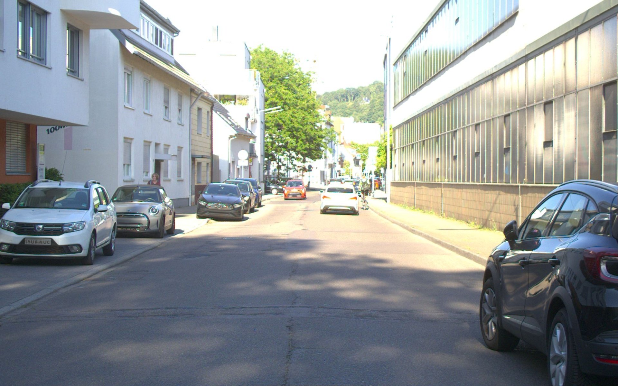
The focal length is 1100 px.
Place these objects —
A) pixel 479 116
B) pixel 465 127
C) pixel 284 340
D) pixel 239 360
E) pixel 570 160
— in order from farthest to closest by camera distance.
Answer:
1. pixel 465 127
2. pixel 479 116
3. pixel 570 160
4. pixel 284 340
5. pixel 239 360

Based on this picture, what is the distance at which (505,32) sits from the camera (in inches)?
1252

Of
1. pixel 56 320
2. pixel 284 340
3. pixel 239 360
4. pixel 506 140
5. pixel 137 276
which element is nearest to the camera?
pixel 239 360

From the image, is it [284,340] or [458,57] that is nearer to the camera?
[284,340]

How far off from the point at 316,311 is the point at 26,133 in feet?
73.4

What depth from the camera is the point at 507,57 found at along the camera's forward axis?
31677 mm

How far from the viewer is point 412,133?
60.2 m

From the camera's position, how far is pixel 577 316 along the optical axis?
7.57 meters

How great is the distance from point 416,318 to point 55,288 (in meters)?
6.11

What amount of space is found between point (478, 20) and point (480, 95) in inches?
110

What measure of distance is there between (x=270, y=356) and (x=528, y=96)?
66.5 ft

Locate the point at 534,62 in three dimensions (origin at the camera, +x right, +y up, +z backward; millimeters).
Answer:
(5704, 3144, -27628)

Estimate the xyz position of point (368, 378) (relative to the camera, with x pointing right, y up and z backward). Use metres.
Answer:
(0.47, -1.46, -8.53)

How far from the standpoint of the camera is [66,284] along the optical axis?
16.6 m

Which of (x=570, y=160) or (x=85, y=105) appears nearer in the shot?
(x=570, y=160)

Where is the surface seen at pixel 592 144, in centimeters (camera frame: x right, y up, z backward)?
(574, 89, -2218)

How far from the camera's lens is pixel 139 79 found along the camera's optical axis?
1696 inches

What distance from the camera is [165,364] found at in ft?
30.4

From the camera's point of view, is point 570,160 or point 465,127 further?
point 465,127

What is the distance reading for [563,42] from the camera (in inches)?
970

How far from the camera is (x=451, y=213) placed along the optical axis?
42.6 metres

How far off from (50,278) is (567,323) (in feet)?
38.0

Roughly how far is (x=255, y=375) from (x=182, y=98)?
4397 cm
